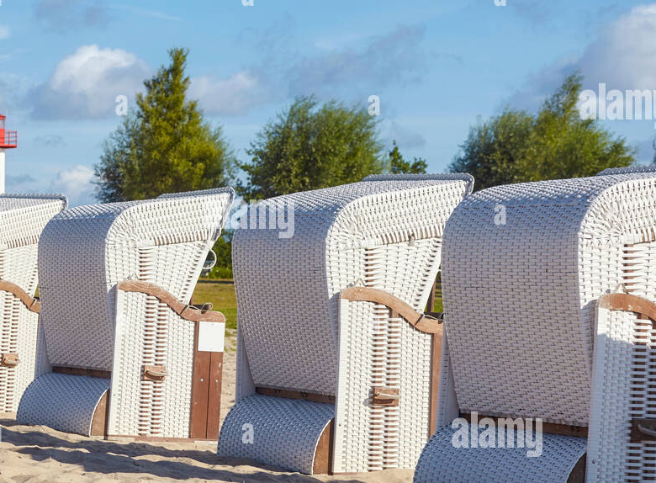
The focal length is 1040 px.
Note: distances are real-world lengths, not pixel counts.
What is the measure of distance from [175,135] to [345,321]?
37489 mm

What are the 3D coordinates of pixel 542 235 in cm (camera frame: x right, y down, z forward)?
(115, -3, 571)

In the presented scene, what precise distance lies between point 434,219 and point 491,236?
4.83ft

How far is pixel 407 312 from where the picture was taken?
23.4 ft

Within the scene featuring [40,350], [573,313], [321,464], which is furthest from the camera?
[40,350]

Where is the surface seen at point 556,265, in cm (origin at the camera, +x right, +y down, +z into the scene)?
(121, 13, 563)

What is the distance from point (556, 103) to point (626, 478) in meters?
41.4

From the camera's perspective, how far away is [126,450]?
7.50 meters

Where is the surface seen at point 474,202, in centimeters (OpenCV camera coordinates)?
(86, -23, 619)

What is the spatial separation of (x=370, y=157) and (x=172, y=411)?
124 ft

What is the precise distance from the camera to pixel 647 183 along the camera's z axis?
19.0ft

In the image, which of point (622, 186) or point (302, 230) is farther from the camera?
point (302, 230)

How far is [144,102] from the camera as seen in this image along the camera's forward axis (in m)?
44.1

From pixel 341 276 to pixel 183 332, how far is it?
1973 mm

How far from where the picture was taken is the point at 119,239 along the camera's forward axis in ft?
26.2

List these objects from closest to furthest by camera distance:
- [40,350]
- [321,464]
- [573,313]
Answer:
[573,313] < [321,464] < [40,350]

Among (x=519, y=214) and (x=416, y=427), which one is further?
(x=416, y=427)

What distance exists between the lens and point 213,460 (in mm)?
7280

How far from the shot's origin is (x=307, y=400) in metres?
7.24

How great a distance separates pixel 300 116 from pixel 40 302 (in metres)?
37.3

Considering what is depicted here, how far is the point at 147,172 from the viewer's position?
141 ft

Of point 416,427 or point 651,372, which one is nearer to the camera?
point 651,372

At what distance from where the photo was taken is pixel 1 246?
9.12 metres
